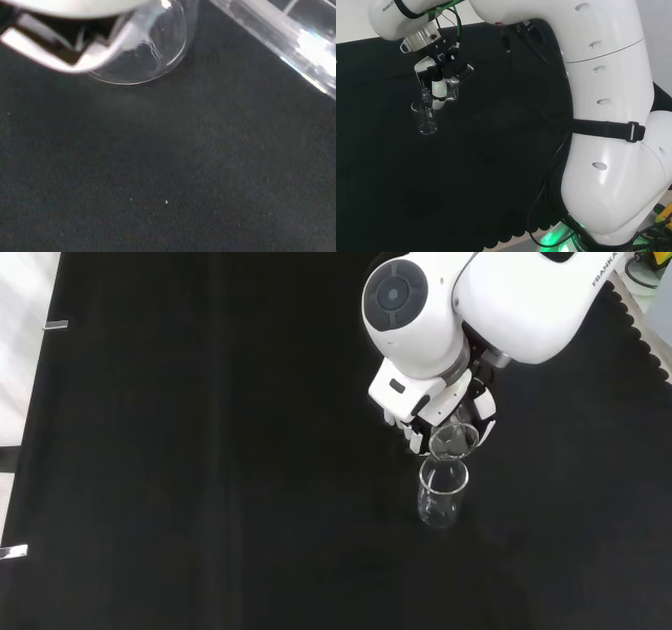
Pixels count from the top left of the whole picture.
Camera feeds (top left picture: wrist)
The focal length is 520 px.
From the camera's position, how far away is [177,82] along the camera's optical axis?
0.23 meters

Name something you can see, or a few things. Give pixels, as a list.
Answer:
- standing beaker (146, 42)
- held beaker (322, 5)

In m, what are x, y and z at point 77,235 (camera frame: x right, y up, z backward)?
(-0.035, -0.043, -0.208)

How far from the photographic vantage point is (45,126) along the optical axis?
22.2 cm

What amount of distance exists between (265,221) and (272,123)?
42 mm

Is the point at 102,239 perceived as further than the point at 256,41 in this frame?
No

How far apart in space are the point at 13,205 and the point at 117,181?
1.63 inches

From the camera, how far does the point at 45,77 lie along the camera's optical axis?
22.8 centimetres

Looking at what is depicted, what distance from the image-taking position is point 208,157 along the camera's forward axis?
217 millimetres

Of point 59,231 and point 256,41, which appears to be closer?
point 59,231

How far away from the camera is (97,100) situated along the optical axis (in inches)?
8.86

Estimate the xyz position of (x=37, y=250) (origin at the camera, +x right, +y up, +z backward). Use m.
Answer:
(-0.050, -0.048, -0.207)

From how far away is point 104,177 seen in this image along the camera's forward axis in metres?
0.21

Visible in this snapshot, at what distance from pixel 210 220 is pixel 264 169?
0.03m

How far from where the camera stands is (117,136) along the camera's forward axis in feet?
0.72

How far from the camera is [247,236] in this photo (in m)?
0.21
